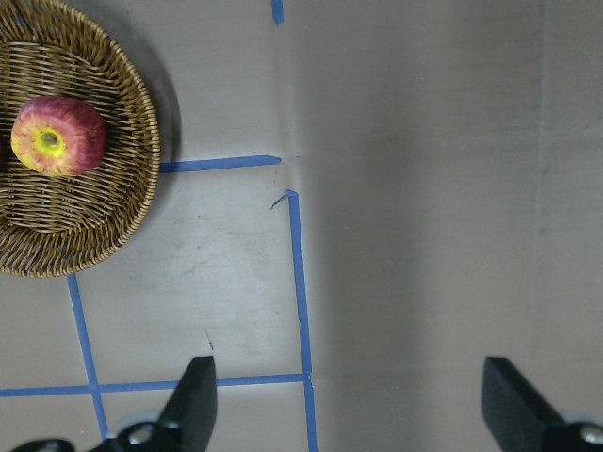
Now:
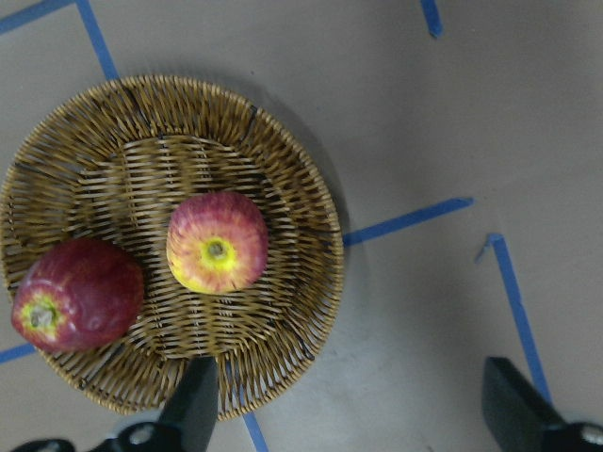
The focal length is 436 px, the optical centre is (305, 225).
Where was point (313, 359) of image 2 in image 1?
[120, 246]
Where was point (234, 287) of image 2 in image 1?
[59, 172]
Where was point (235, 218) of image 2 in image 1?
[67, 118]
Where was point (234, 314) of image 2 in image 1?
[74, 203]
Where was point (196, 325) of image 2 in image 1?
[42, 203]
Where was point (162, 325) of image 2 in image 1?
[14, 197]
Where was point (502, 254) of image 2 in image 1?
[293, 208]
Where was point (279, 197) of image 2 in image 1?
[128, 117]
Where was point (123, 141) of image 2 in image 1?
[8, 39]
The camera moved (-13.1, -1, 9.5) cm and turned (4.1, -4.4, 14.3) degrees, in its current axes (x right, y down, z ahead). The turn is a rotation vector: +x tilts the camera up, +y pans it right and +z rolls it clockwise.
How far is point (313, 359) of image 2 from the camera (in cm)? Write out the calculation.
Same point in image 1: (120, 246)
Lens distortion: small
With the camera's turn undone = (120, 246) rotated by (-4.1, 4.4, -14.3) degrees = (171, 316)
Parallax in x = 171 - 313 = -142 px
Pixels from centre = 171 - 305 = -134 px
Depth = (focal length * move right - pixels from centre * move ahead) / parallax = (436 * (-13.1) - (-134) * 9.5) / (-142) = (-5711.6 - (-1273)) / (-142) = -4438.6 / (-142) = 31.3 cm
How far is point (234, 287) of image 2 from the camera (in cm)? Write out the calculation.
Same point in image 1: (59, 172)
Lens distortion: small
With the camera's turn undone = (59, 172) rotated by (-4.1, 4.4, -14.3) degrees = (100, 260)
Parallax in x = 100 - 234 = -134 px
Pixels from centre = 100 - 305 = -205 px
Depth = (focal length * move right - pixels from centre * move ahead) / parallax = (436 * (-13.1) - (-205) * 9.5) / (-134) = (-5711.6 - (-1947.5)) / (-134) = -3764.1 / (-134) = 28.1 cm
